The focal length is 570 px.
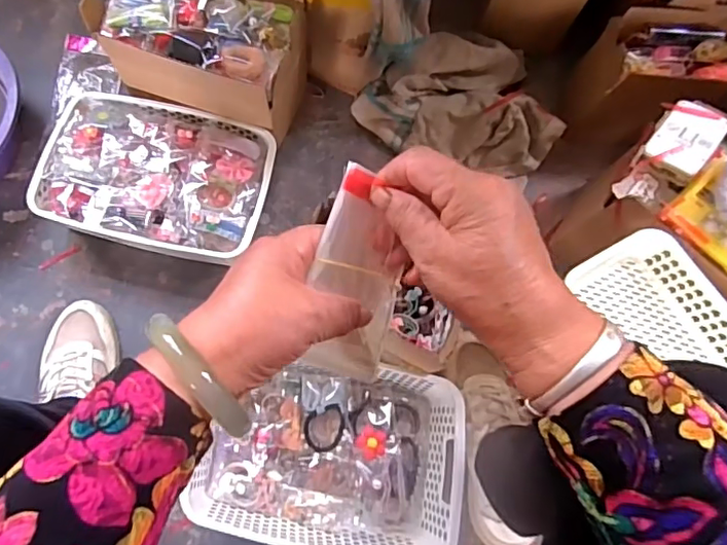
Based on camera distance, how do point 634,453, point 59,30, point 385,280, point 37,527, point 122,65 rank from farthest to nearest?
point 59,30
point 122,65
point 385,280
point 634,453
point 37,527

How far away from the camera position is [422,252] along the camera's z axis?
0.976ft

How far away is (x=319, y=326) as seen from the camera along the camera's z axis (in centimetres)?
29.9

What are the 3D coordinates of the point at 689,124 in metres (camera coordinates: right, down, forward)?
(0.361, -0.172, 0.677)

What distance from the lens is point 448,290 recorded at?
29.0cm

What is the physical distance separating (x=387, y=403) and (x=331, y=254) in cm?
45.1

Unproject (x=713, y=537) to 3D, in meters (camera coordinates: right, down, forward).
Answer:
(0.137, 0.102, 0.268)

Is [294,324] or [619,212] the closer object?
[294,324]

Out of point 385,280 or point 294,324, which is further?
point 385,280

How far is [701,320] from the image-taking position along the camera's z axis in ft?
2.105

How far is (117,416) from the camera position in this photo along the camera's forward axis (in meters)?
0.256

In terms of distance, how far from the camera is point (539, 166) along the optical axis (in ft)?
2.854

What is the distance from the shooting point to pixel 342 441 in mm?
725

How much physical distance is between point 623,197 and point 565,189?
0.230 meters

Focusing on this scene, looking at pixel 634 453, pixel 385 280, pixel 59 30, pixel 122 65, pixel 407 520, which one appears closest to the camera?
pixel 634 453

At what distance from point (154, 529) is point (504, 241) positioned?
0.685ft

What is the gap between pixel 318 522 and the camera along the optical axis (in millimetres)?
710

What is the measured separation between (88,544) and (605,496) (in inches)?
8.77

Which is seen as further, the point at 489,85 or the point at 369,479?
the point at 489,85

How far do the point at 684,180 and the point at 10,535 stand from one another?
0.691 m

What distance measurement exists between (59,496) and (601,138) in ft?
2.966

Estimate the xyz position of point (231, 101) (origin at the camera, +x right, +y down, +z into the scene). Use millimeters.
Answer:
(-173, -225, 706)

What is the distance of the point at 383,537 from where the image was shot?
71.6 cm
